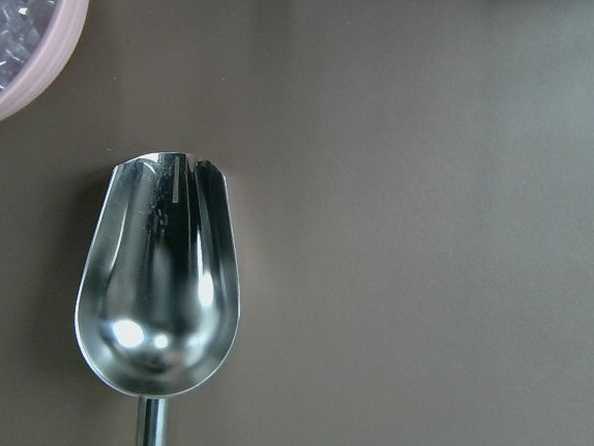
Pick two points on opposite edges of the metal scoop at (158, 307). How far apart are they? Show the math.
True span: about 15.0 cm
Endpoints: (137, 396), (194, 157)
Span in the image = sqrt((194 - 137)^2 + (396 - 157)^2) = 246 px
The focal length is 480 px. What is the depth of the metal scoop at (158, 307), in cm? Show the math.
Distance = focal length * true span / span in the image = 480 * 15.0 / 246 = 29.3 cm
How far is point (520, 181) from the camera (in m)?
0.319
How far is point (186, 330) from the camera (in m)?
0.305
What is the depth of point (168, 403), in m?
0.330
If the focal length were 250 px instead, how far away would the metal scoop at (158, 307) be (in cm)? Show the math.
Distance = focal length * true span / span in the image = 250 * 15.0 / 246 = 15.2 cm
